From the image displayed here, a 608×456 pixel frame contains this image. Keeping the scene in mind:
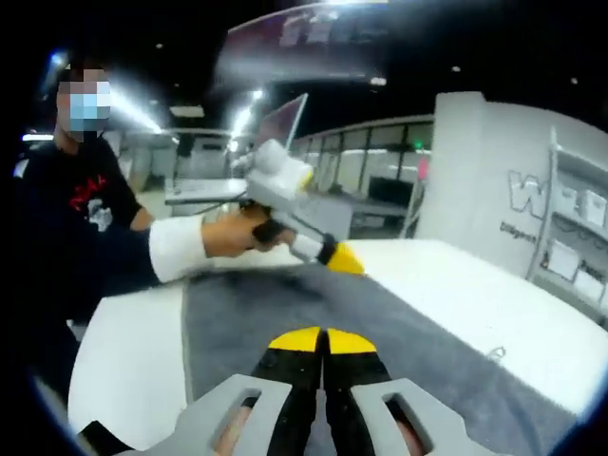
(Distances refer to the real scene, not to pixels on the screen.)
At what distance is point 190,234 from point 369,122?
443.8 centimetres

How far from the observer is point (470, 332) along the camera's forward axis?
0.23m

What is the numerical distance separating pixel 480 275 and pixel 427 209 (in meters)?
2.10

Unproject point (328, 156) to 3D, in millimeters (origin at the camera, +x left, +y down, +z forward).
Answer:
(-286, -2076, 4977)

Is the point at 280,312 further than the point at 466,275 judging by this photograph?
No

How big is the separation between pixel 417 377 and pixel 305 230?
0.21 meters

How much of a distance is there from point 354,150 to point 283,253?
172.64 inches

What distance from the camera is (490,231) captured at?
171.0cm

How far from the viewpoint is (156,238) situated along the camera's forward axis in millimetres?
210

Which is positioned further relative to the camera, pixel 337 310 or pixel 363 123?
pixel 363 123

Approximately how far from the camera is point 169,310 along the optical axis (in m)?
0.20

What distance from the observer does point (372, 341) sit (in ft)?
0.72

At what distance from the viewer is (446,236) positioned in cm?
216.2

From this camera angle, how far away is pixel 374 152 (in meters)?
3.83

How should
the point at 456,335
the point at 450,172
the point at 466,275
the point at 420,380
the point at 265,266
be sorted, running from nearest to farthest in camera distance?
the point at 420,380
the point at 456,335
the point at 265,266
the point at 466,275
the point at 450,172

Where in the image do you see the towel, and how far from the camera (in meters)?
[247,304], 0.255 meters

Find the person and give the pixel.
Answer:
(85,237)

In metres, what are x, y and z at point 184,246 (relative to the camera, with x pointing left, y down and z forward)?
(0.179, 0.014, 0.229)

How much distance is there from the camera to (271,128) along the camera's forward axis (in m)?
0.53
